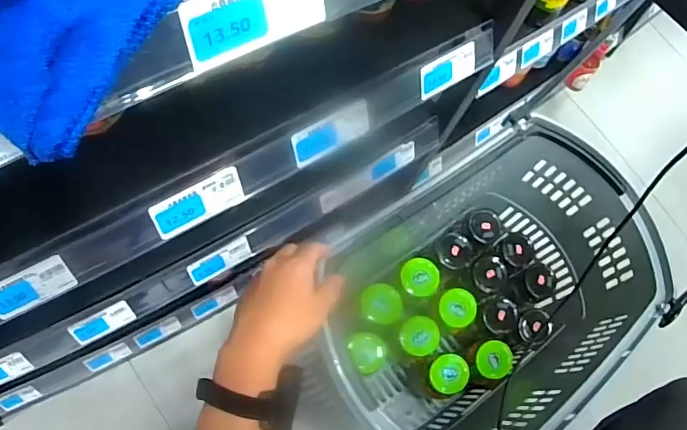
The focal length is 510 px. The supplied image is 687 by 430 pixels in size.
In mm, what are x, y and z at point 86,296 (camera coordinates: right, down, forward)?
(-272, 102, 499)

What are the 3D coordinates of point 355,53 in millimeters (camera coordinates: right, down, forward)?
(11, -153, 467)

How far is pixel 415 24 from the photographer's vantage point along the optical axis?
498 mm

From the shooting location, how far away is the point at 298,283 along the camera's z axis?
1.527 ft

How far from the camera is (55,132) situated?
170 millimetres

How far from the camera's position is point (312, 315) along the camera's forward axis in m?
0.460

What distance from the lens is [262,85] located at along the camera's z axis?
0.444 meters

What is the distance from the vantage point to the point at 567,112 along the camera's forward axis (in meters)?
1.256

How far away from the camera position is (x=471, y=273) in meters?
0.847

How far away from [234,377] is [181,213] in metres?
0.142

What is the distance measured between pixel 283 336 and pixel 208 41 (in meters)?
0.277

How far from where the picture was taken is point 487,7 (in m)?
0.517

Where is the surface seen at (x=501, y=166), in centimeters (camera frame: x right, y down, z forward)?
(25.7, -7.2, 79.9)

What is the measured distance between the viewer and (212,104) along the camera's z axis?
0.429m
